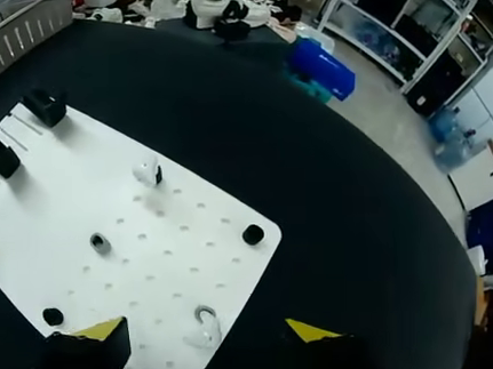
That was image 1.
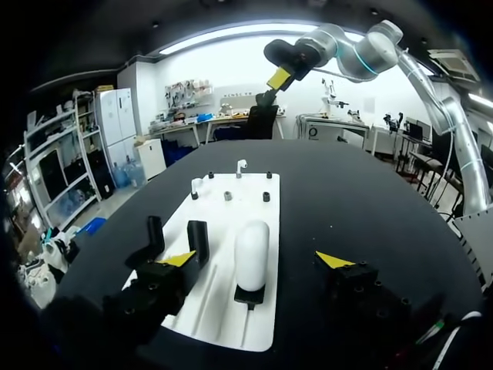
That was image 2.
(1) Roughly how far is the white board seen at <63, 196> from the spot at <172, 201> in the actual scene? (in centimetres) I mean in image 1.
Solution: 8.4 cm
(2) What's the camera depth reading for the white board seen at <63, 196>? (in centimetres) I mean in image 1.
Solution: 13.9 cm
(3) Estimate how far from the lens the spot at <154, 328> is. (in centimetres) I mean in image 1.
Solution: 11.8 cm
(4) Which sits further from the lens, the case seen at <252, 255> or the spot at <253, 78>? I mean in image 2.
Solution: The spot at <253, 78>
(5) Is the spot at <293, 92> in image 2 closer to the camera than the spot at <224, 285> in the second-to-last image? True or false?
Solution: False
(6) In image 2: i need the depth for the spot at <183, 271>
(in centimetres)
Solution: 8.1 cm
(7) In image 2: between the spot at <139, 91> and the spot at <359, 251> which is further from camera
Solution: The spot at <139, 91>
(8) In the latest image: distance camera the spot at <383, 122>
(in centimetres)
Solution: 229.3 cm
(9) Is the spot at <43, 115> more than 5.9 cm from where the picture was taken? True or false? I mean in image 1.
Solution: True
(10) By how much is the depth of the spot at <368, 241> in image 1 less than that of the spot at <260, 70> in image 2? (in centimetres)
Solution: 215.8 cm
